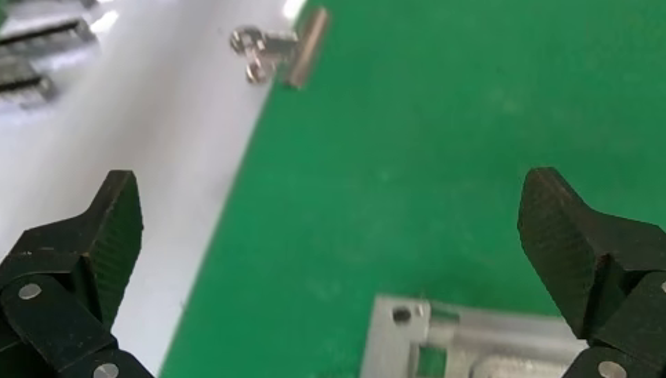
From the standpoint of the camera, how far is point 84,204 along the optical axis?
0.511 m

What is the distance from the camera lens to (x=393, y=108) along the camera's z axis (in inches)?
14.23

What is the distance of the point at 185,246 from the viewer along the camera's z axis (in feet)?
1.530

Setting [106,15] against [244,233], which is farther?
[106,15]

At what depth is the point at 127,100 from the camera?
1.880 ft

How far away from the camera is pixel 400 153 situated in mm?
342

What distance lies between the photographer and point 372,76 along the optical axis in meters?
0.379

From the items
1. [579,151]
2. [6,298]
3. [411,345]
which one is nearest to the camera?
[6,298]

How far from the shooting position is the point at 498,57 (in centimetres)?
36.9

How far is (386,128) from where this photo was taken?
354mm

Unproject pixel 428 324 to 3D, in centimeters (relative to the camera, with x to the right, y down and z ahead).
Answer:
(3.9, 5.6, 25.8)

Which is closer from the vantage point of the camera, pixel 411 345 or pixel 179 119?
pixel 411 345

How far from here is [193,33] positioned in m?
0.613

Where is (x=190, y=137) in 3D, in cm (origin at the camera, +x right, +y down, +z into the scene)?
(-12.8, -4.7, 52.9)

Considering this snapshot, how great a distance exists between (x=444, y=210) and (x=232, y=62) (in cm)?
33.0

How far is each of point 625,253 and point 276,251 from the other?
0.218 meters

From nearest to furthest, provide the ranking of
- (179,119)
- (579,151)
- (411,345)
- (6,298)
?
(6,298)
(411,345)
(579,151)
(179,119)

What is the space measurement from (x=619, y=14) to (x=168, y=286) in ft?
1.166

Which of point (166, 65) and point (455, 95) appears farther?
point (166, 65)

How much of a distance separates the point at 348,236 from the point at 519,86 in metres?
0.136

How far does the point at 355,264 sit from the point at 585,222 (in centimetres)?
18.4

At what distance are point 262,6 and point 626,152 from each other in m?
0.413

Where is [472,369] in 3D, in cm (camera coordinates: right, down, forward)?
(5.5, 7.2, 25.2)
